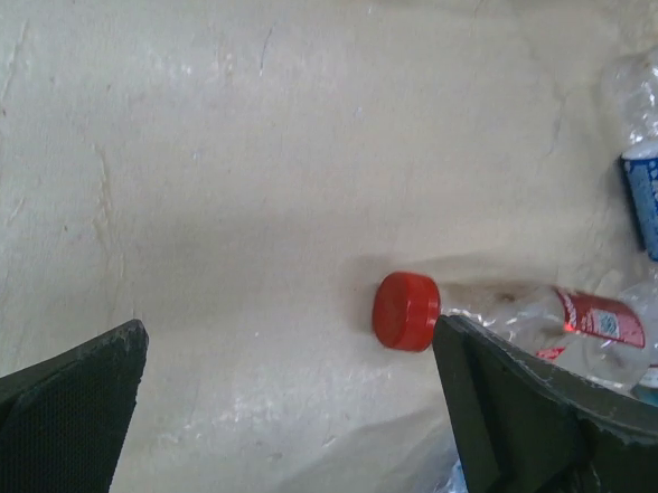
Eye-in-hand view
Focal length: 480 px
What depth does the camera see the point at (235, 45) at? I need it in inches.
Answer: 9.3 in
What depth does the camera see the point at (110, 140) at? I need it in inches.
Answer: 8.4 in
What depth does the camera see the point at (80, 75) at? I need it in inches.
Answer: 8.2 in
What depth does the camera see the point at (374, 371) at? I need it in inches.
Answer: 10.5 in
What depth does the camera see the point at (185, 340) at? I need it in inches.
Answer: 8.9 in
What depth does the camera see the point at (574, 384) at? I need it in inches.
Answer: 3.6 in
